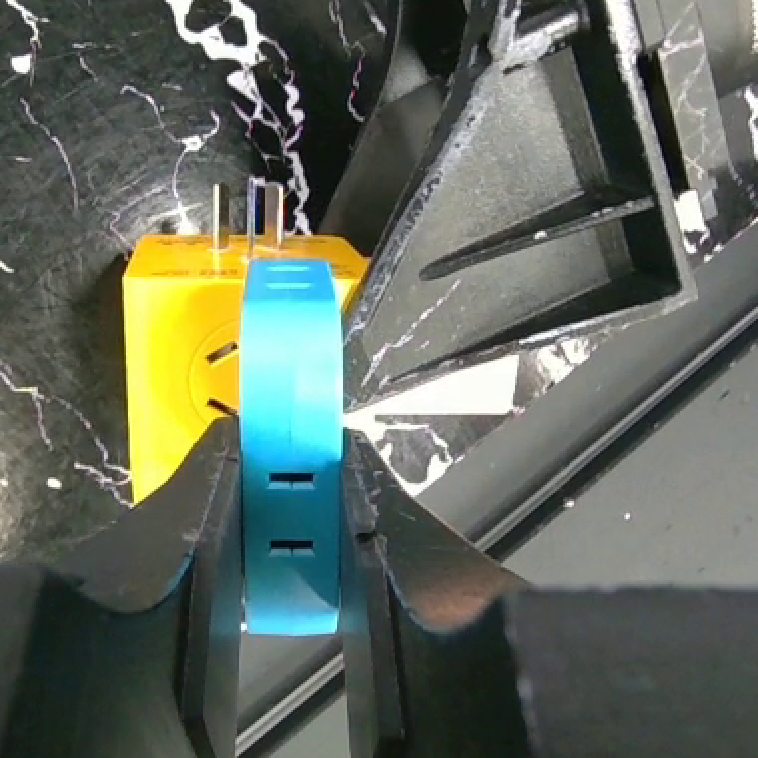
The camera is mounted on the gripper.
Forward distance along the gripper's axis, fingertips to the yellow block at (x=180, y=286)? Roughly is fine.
around 4 cm
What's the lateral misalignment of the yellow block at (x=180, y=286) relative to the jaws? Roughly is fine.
left by 3 cm
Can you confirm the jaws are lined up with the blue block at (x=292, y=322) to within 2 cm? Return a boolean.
false
